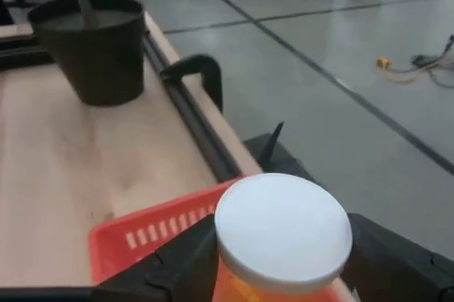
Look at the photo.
Query: What vertical direction in the picture is the white cap near x=281, y=218 from the dark pot near x=96, y=53, up or down? Answer in JSON.
Result: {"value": "down"}
Query: To withdraw sideways from the dark pot near x=96, y=53, should the gripper move to the left or to the right? Answer in JSON.
Result: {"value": "right"}
Query: Given a maximum fingertip travel of 0.06 m, is the orange basket near x=128, y=236 out of reach of the gripper? Answer in JSON.
Result: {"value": true}
Query: Direction check: does moving the white cap near x=281, y=218 to the dark pot near x=96, y=53 mean going left or right in the image? Answer in JSON.
Result: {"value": "left"}
Query: Along the gripper's pointing axis, does a displacement of 0.6 m bring the fingertips beyond the plane level with the dark pot near x=96, y=53? Answer in JSON.
Result: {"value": true}
Query: Which way, closer to the camera or farther from it, must the white cap near x=281, y=218 be carried to arrive at the orange basket near x=128, y=236? Answer in JSON.
Result: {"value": "farther"}
